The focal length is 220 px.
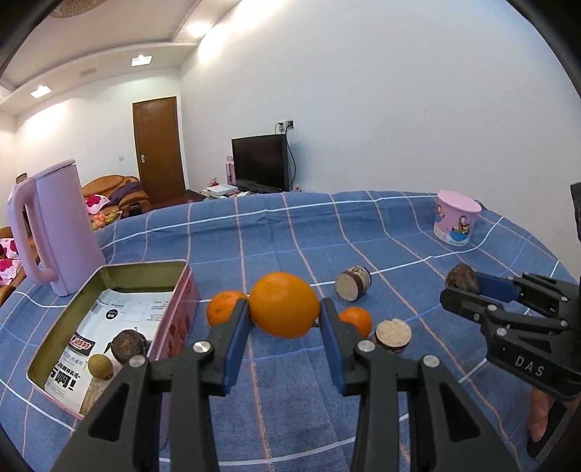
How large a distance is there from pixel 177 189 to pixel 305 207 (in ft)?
13.775

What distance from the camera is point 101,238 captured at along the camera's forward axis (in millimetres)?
354

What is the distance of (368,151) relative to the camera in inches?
44.72

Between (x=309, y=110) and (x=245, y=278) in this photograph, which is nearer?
(x=245, y=278)

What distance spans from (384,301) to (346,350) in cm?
18.1

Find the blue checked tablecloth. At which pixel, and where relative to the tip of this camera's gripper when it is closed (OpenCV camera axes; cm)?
(290,232), offset (1.1, -6.1, 24.3)

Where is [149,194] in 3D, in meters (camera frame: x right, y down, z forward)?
(-2.498, -0.995, 3.498)

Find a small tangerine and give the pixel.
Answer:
(357,319)

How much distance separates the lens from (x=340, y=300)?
0.242m

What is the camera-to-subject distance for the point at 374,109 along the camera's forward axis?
0.990 metres

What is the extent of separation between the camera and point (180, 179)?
150.86 inches

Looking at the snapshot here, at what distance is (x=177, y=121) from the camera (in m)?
3.352

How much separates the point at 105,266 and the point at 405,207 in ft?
1.758

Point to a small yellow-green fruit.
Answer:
(100,366)

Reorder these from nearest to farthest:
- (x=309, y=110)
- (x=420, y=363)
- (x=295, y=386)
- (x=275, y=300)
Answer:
(x=420, y=363) < (x=275, y=300) < (x=295, y=386) < (x=309, y=110)

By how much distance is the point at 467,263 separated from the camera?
27.9 cm

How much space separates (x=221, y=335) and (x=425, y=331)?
0.656ft

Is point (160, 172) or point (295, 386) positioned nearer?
point (295, 386)

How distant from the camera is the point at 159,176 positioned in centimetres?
352.2

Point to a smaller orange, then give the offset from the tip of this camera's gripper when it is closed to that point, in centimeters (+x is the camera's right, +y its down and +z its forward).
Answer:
[219,308], offset (-5.8, 2.0, 5.9)

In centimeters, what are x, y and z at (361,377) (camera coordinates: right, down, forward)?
(2.7, 4.6, 6.6)

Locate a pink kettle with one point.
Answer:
(58, 228)

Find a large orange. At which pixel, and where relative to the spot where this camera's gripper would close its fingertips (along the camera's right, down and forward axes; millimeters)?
[284,305], offset (1, -7, -25)
